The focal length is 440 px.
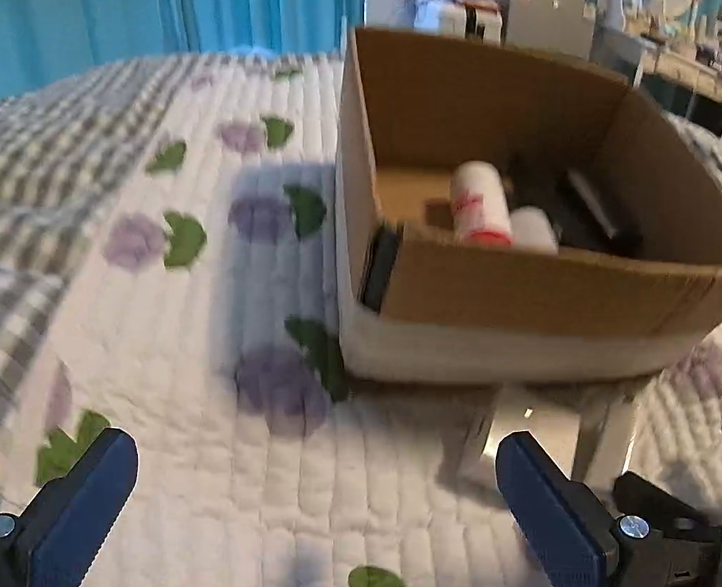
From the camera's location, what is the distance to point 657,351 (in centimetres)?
19.0

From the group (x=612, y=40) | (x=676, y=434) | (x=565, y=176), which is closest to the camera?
(x=676, y=434)

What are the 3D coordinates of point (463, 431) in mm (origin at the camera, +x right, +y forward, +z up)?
(52, 207, -68)

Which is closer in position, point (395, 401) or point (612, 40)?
point (395, 401)

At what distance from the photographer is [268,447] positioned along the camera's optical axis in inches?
6.72

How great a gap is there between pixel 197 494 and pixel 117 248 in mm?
131

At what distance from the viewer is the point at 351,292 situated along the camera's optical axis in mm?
165

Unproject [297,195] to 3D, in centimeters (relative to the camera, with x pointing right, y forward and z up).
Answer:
(-4.1, 28.2, 6.5)

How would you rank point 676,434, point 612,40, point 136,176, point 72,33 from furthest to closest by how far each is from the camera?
point 612,40, point 72,33, point 136,176, point 676,434

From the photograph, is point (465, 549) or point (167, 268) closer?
point (465, 549)

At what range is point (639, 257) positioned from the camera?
0.264 meters

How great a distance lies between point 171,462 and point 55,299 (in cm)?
8.8

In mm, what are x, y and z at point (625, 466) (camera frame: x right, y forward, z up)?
(128, 169, -79)

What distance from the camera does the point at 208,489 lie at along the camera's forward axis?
0.496 ft

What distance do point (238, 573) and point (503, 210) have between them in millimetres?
233

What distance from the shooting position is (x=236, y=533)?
0.146 meters

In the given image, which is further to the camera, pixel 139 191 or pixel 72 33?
pixel 72 33

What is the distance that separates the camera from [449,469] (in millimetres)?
192

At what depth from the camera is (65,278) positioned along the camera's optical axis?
0.173m

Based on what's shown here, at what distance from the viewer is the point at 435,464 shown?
0.630ft

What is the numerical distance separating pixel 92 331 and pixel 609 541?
18.9 centimetres

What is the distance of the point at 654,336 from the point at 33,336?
271mm

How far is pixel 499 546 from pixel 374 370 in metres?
0.101
